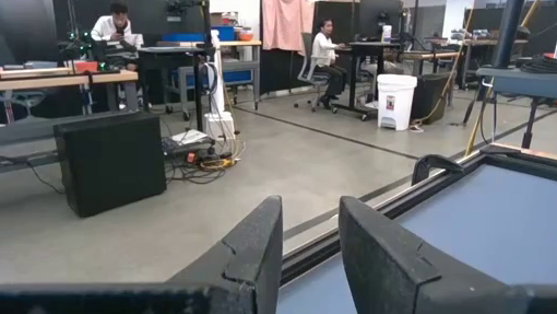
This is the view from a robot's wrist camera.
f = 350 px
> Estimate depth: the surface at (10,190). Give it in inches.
approximately 101.7 in
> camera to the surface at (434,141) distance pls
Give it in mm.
approximately 3486 mm
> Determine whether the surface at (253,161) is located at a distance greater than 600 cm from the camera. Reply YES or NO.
NO
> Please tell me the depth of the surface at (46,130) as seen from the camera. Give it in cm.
approximately 230.9 cm
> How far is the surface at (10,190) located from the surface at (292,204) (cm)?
approximately 207.2 cm
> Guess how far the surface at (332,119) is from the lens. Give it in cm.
approximately 429.5 cm
